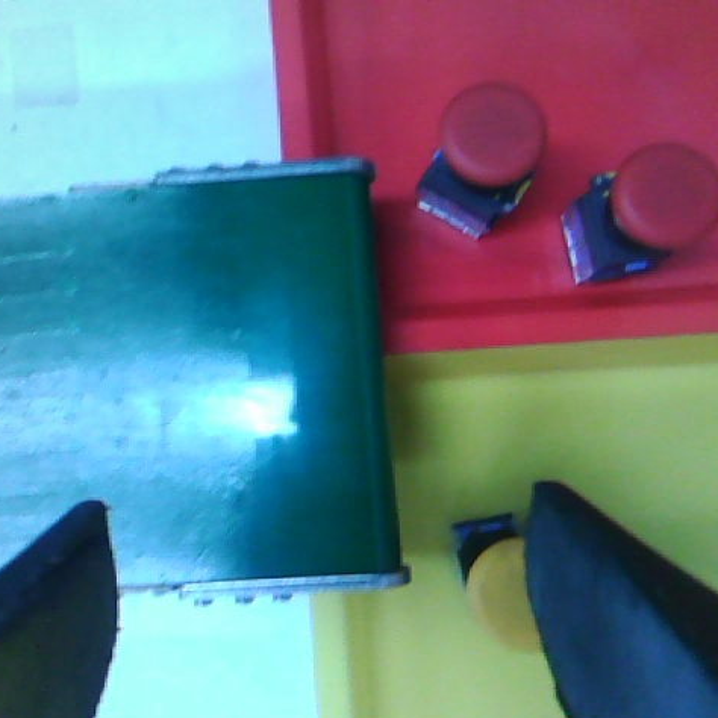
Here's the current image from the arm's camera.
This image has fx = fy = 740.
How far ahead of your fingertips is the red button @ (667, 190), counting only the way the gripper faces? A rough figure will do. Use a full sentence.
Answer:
For the fingertips to be even with the red button @ (667, 190), the arm must advance 17 cm.
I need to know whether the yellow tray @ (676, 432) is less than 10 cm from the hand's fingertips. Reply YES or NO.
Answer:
NO
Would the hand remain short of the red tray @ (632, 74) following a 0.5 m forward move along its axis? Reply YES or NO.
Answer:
NO
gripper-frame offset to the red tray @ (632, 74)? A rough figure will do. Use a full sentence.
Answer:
The fingertips will meet the red tray @ (632, 74) after a gripper-frame move of 14 cm right, 7 cm up and 27 cm forward.
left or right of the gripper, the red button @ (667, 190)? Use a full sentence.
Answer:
The lateral correction needed for the red button @ (667, 190) is to the right.
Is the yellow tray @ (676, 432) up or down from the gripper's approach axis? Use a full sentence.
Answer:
In the gripper's frame, the vertical direction toward the yellow tray @ (676, 432) is down.
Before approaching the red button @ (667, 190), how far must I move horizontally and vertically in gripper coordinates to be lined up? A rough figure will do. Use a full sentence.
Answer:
The in-plane displacement from the gripper axis to the red button @ (667, 190) amounts to 12 cm right and 3 cm up.
